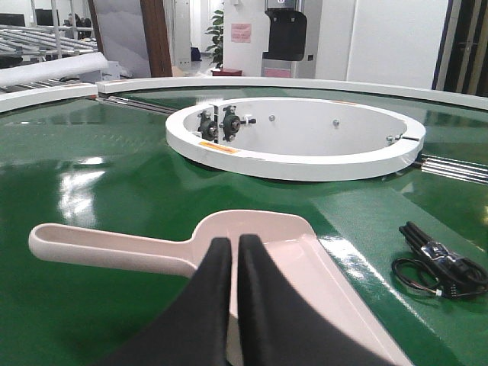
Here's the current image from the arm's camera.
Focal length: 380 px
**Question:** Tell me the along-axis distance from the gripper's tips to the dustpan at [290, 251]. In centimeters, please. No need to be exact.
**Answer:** About 27 cm.

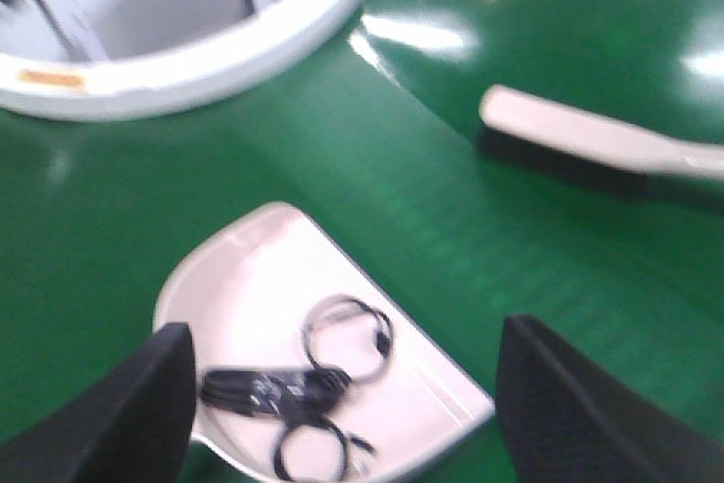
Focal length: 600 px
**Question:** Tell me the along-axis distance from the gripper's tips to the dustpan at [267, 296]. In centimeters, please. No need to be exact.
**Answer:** About 32 cm.

